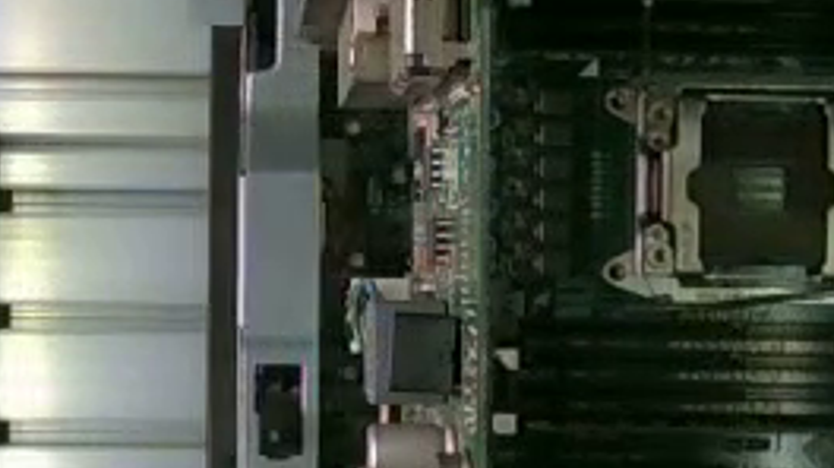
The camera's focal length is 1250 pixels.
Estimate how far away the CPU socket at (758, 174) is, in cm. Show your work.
True span ≈ 7.3 cm
Edge pixels: (756, 297), (760, 75)
Span in the image = sqrt((760 - 756)^2 + (297 - 75)^2) = 222 px
Distance = focal length * true span / span in the image = 1250 * 7.3 / 222 = 41.1 cm
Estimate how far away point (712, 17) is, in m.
0.41
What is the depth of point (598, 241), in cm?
40.8
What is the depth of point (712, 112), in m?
0.41
